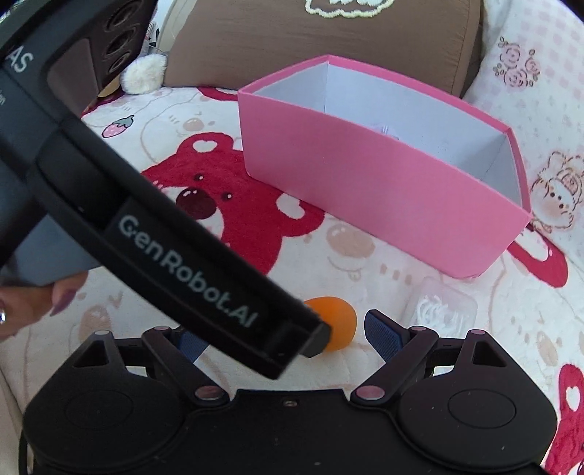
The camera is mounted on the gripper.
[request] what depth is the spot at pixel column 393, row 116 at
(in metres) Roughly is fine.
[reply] 0.33 m.
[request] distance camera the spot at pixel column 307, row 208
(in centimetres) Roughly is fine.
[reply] 27 cm.
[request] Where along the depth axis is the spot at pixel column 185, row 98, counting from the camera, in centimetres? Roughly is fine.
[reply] 44 cm.
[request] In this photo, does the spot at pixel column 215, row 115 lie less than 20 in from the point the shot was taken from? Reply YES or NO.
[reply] YES.
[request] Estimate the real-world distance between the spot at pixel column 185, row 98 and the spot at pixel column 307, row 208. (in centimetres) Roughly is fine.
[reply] 37 cm.
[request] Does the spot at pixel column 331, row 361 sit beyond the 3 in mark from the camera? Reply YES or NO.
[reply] YES.
